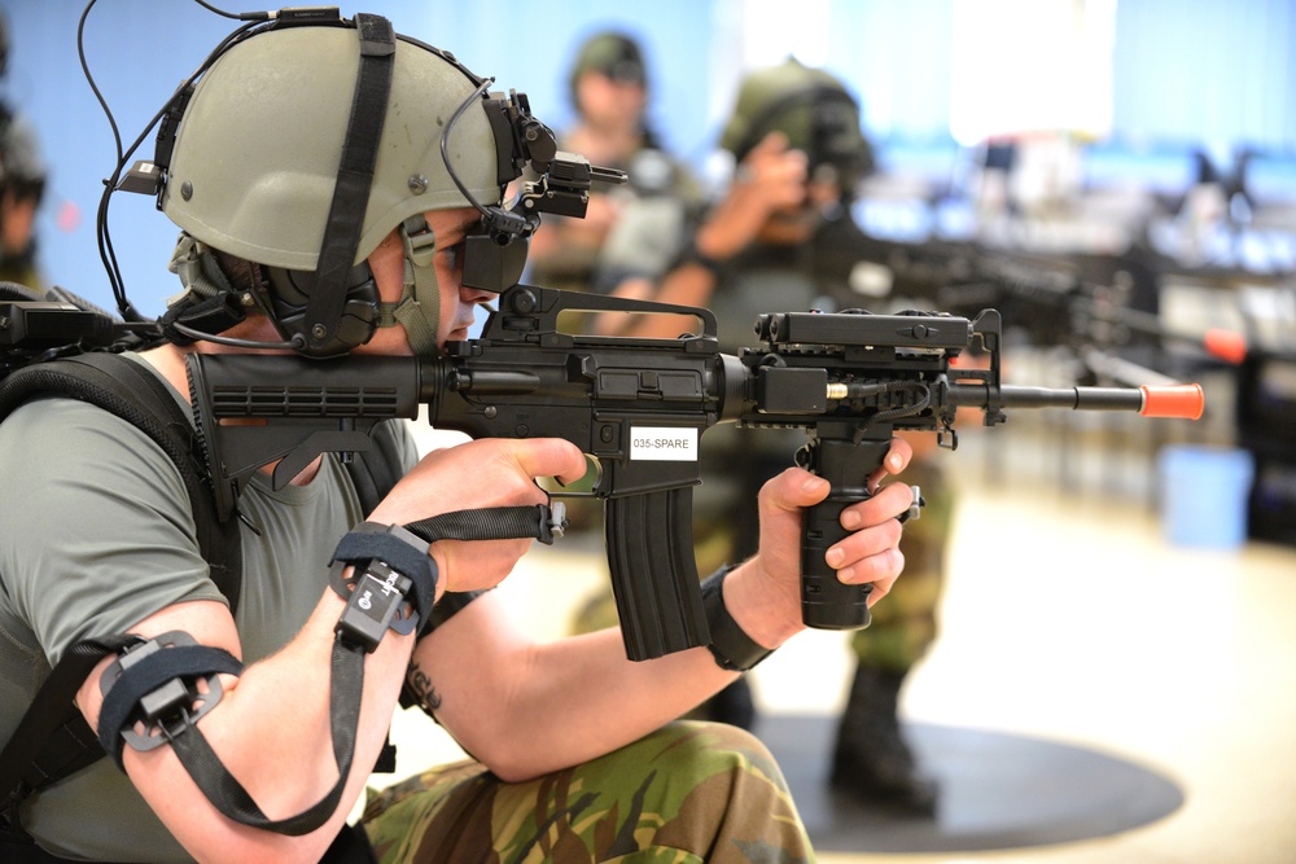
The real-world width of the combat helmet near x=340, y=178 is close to 0.3 m.
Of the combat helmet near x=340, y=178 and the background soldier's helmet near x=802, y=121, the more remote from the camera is the background soldier's helmet.
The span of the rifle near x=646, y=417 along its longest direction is 0.9 m.
